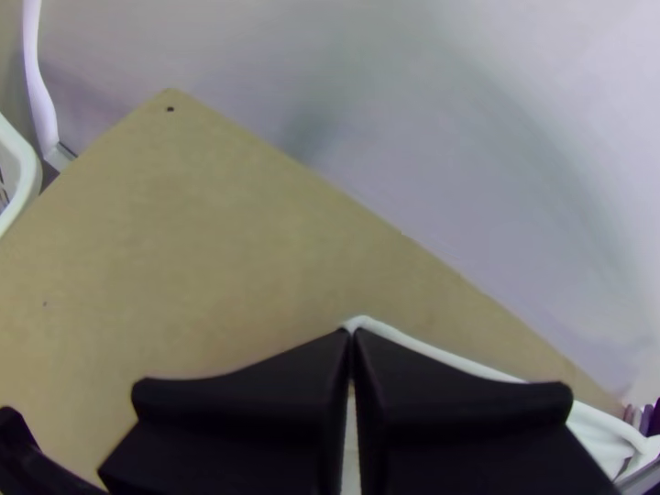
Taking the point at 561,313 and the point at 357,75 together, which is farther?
the point at 561,313

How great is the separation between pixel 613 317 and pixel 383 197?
45.2 centimetres

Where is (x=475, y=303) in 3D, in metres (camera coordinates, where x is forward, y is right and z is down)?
(0.285, 0.143, 0.056)

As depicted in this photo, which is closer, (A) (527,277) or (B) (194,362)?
(B) (194,362)

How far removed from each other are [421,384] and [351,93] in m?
0.291

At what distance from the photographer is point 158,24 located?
25.3 centimetres

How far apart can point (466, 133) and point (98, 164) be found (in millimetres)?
320

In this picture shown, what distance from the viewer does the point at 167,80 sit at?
1.028 ft

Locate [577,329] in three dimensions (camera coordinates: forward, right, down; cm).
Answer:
(41.6, 43.1, 14.3)

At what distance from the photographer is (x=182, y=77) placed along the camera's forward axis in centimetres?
30.7

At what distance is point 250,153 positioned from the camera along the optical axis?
0.798ft

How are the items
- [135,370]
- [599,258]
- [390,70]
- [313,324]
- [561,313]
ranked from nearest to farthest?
[135,370] → [313,324] → [390,70] → [599,258] → [561,313]

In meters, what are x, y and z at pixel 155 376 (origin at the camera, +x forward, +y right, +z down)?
(0.144, -0.097, 0.070)

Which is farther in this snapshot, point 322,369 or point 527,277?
point 527,277

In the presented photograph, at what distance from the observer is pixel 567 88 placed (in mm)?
197

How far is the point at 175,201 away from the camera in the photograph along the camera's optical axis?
196mm

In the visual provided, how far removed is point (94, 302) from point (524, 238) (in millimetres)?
424

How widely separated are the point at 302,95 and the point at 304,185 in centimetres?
11.6

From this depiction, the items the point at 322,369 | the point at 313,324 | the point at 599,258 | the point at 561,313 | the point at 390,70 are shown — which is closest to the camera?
the point at 322,369

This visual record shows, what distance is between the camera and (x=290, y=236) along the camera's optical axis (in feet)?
0.739

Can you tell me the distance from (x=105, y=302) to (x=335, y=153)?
27.6 cm

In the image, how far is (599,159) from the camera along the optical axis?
0.746ft

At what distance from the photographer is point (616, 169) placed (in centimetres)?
22.2
